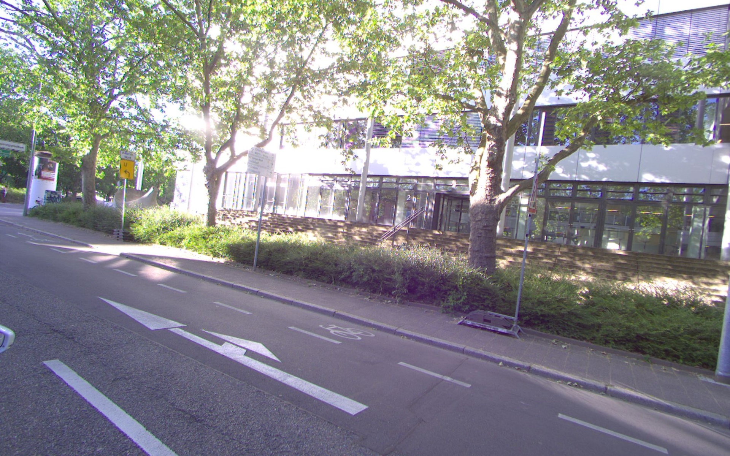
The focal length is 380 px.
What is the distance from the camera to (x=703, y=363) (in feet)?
20.1

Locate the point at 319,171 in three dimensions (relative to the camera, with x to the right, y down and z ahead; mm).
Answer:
(-3402, -4593, 27080)

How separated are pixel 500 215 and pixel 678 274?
817 centimetres

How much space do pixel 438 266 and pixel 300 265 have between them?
4.04 m

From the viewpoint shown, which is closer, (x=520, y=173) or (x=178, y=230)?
(x=178, y=230)

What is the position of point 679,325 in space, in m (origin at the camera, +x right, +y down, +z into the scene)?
(5.54, 1.49, 6.65)

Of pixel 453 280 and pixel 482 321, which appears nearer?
pixel 482 321

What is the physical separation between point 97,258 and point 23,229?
9429mm

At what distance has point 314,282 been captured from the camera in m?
10.3

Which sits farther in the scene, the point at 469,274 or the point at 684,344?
the point at 469,274

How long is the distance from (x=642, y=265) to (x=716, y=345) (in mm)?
7854

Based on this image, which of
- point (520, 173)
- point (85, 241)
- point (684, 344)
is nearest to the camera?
point (684, 344)

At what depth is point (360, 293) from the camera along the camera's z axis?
9450 millimetres

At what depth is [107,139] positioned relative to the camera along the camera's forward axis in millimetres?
19934

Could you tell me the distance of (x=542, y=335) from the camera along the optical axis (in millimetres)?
7251

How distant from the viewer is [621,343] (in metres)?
6.75

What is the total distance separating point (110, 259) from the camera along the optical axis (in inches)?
429

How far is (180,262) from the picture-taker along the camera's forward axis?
11.6 metres

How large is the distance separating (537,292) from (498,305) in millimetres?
1026

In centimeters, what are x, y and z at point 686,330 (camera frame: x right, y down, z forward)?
(558, 155, 653)

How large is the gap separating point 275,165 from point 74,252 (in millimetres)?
6517

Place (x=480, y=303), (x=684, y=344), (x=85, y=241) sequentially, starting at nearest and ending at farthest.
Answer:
(x=684, y=344) → (x=480, y=303) → (x=85, y=241)

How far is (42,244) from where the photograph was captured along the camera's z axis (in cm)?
1197
